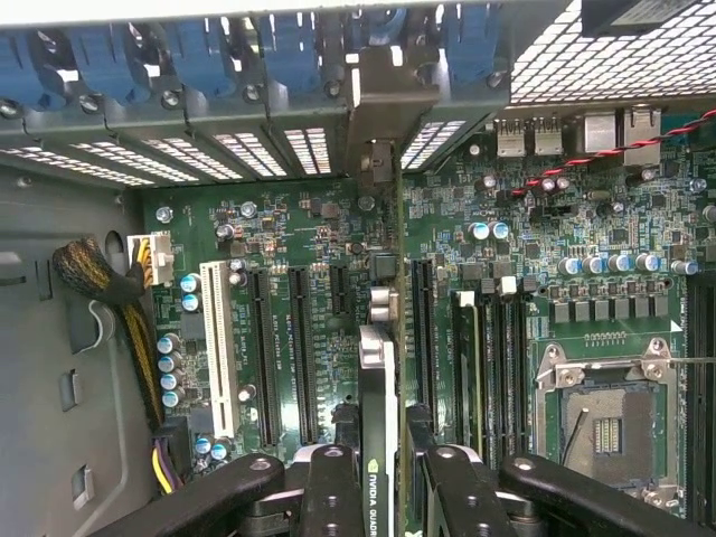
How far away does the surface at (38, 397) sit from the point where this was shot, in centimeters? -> 14.9
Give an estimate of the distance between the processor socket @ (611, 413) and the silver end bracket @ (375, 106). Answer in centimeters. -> 21.0
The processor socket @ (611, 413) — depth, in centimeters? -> 23.0
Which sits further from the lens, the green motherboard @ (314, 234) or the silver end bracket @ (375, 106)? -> green motherboard
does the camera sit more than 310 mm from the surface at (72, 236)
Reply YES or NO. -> NO
